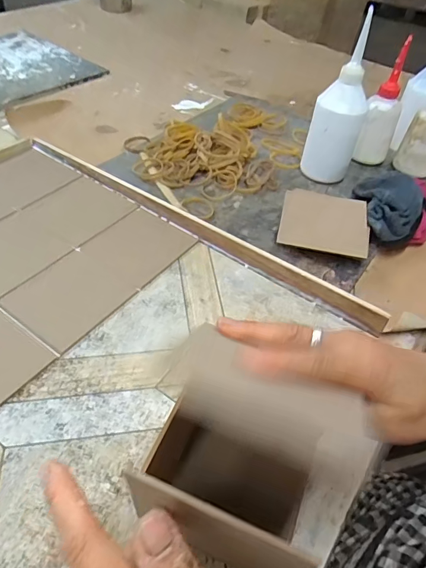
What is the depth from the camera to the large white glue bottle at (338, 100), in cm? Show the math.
Edge pixels: (372, 4), (312, 180)
Physical span across the view ≈ 25.8 cm
Span in the image = sqrt((372 - 312)^2 + (180 - 4)^2) = 186 px
Focal length ≈ 410 px
Depth = focal length * physical span / span in the image = 410 * 25.8 / 186 = 56.9 cm
